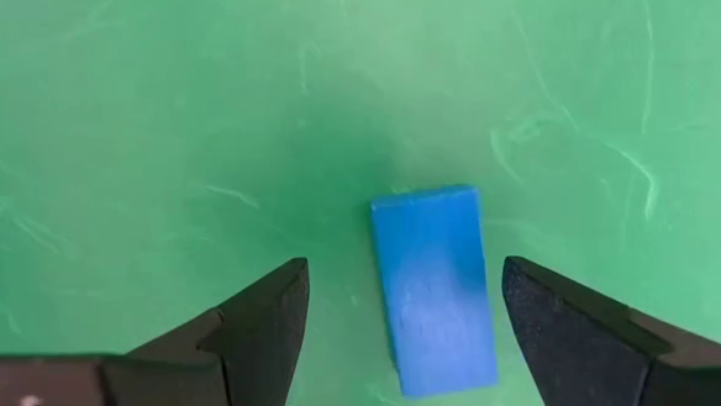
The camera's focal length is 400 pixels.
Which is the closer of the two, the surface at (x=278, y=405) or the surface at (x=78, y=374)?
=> the surface at (x=78, y=374)
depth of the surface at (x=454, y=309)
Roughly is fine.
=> 113 millimetres
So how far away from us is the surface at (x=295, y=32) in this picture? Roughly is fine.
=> 112 millimetres
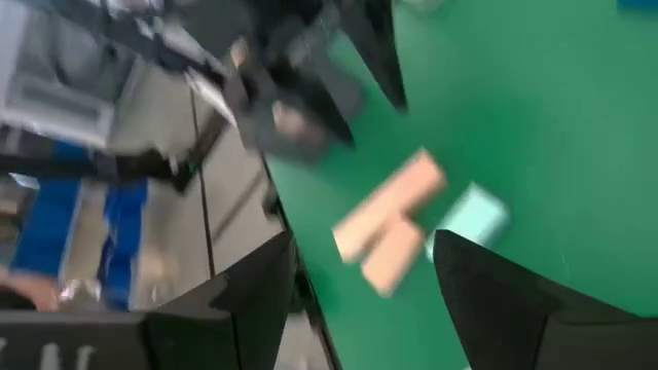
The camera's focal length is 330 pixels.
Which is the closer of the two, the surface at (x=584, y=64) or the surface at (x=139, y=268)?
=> the surface at (x=584, y=64)
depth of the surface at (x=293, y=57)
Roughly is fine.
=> 250 millimetres
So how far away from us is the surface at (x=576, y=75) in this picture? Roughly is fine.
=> 225 millimetres
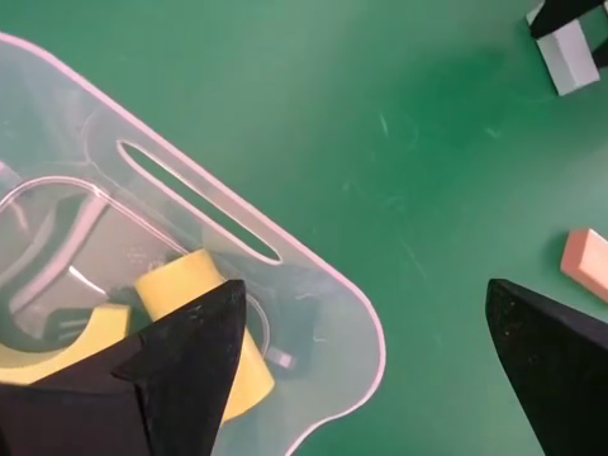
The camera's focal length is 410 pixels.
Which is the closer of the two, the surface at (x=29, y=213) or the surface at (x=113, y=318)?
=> the surface at (x=113, y=318)
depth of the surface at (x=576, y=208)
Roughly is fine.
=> 268 millimetres
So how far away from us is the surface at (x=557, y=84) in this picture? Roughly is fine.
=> 274 millimetres
